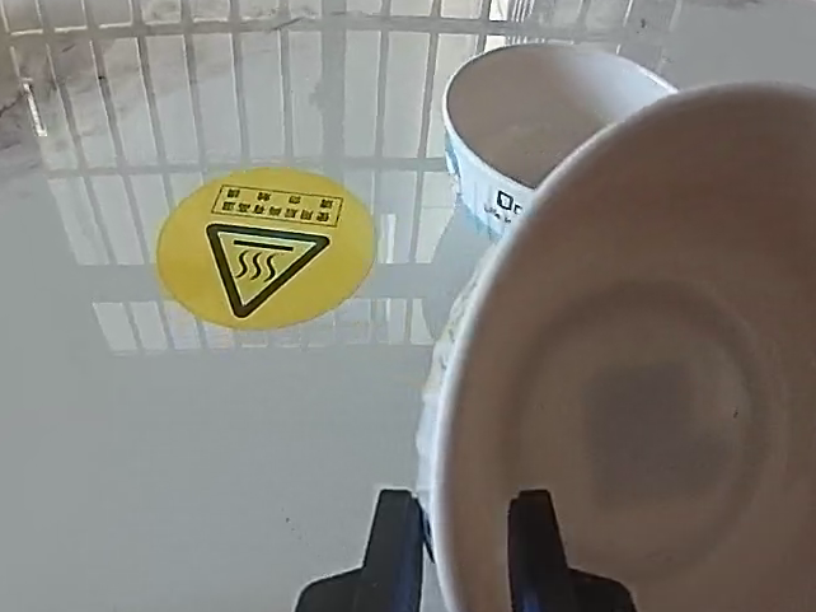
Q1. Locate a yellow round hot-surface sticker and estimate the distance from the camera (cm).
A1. (262, 255), 32.9cm

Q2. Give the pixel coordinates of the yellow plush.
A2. Not in frame

